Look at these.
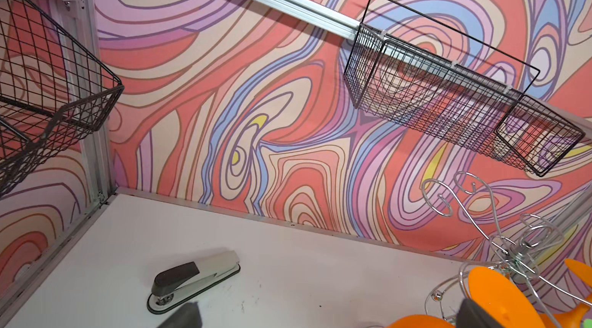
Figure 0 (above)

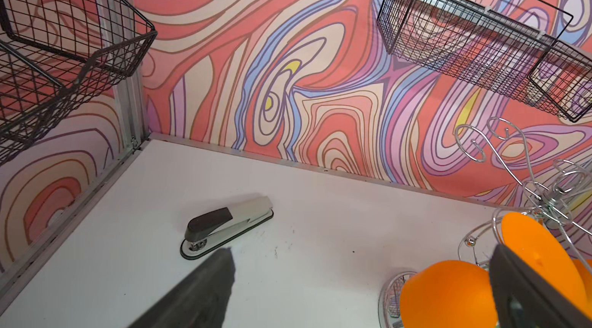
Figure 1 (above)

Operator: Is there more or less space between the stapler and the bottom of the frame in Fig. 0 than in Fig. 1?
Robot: Less.
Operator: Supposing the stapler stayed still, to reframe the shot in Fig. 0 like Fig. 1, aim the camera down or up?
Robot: Down.
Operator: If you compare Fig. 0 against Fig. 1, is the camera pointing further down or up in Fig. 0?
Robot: Up.
